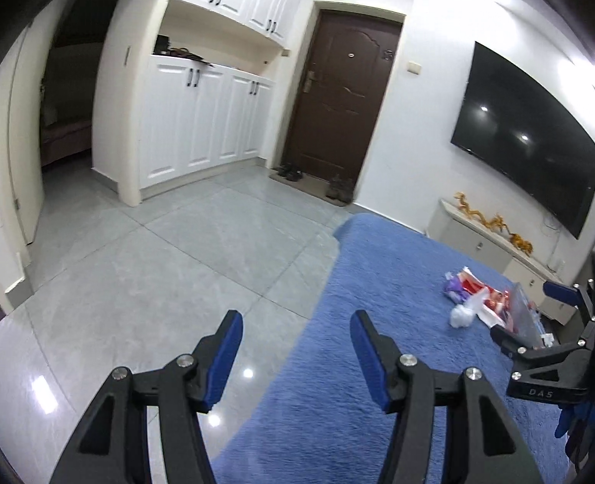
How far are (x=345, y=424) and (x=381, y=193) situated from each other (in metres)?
1.70

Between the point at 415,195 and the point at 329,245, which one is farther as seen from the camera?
the point at 415,195

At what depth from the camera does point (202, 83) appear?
4.029ft

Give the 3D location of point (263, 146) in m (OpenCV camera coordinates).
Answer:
(-0.355, -0.996, 2.302)

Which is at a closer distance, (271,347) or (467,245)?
(271,347)

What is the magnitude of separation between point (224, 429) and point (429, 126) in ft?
6.19

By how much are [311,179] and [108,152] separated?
184.4 cm

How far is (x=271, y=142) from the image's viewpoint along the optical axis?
2.25 meters

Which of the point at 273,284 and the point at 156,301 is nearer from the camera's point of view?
the point at 156,301

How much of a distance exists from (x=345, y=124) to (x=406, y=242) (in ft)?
6.48

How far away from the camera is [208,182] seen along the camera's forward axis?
1717 millimetres

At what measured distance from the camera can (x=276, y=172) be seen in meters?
2.28

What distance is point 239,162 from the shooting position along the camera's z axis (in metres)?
2.10

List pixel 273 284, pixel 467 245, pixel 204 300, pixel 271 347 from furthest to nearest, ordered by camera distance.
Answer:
pixel 467 245
pixel 273 284
pixel 204 300
pixel 271 347

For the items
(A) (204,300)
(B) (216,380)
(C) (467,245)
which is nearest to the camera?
(B) (216,380)

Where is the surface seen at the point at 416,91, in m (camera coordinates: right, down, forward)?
(0.815, -1.047, 1.237)

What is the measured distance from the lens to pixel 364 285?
0.33m

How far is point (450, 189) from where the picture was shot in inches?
55.09

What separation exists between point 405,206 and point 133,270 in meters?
1.73

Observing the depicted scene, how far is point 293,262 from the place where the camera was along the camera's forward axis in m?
1.10

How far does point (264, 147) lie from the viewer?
7.543ft

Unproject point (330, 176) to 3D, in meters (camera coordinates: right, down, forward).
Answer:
(0.334, -0.669, 2.343)

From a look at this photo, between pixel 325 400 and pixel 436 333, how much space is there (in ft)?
0.63
